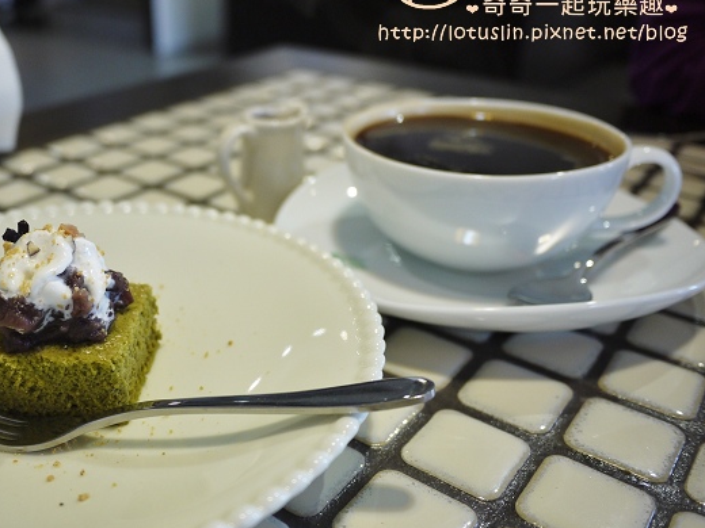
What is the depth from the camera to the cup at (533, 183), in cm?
26.5
